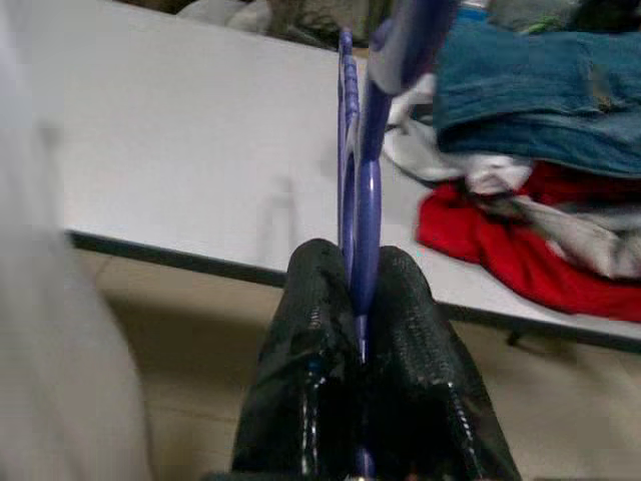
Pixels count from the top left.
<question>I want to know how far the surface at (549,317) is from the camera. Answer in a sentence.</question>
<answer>The distance between the camera and the surface at (549,317) comes out to 28.5 centimeters.</answer>
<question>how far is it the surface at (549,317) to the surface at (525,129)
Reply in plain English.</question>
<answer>Straight-line distance, the surface at (549,317) to the surface at (525,129): 15.3 centimeters.</answer>
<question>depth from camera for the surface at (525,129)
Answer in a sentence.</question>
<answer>The depth of the surface at (525,129) is 33.3 centimeters.</answer>
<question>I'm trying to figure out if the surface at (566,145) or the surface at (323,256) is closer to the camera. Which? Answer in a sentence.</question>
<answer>In the comparison between the surface at (566,145) and the surface at (323,256), the closer to the camera is the surface at (323,256).</answer>
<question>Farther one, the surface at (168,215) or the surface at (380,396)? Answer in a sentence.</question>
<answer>For the surface at (168,215) versus the surface at (380,396), the deeper object is the surface at (168,215).</answer>
